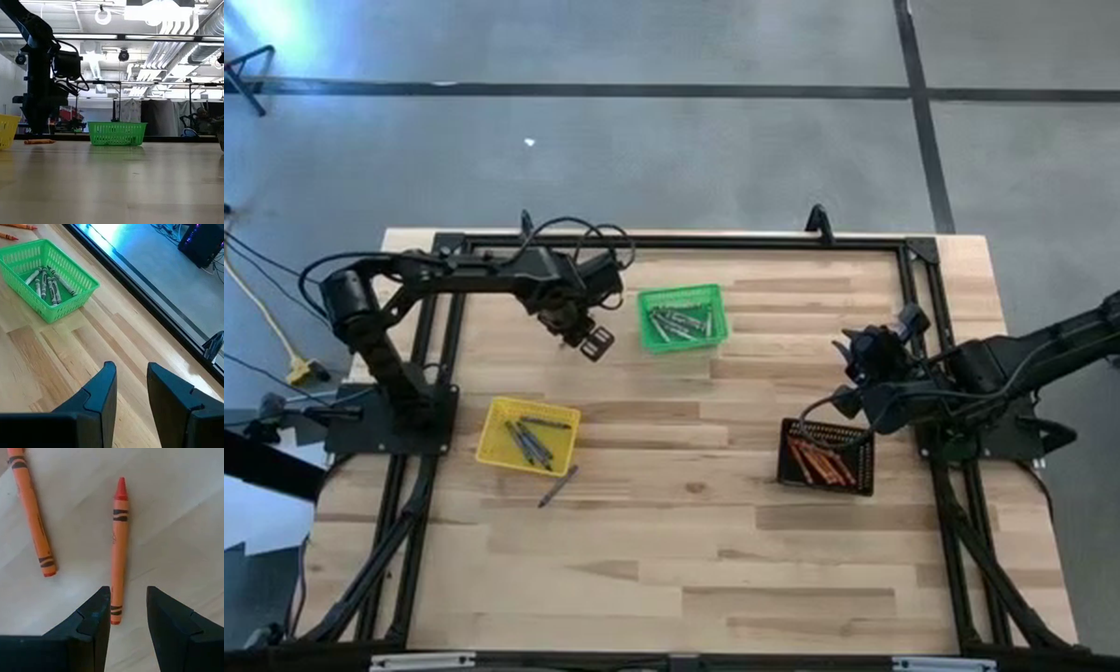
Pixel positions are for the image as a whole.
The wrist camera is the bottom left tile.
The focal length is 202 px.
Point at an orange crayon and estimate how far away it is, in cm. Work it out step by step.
Location: (120, 548)
Opposite edges: (118, 624), (122, 477)
Size in pixels = √((122 − 118)² + (624 − 477)²) = 147 px
Physical size ≈ 9.3 cm
Depth = focal length × physical size / size in pixels = 202 × 9.3 / 147 = 12.8 cm
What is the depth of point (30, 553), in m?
0.13
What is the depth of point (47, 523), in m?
0.13
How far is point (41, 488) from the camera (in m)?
0.12
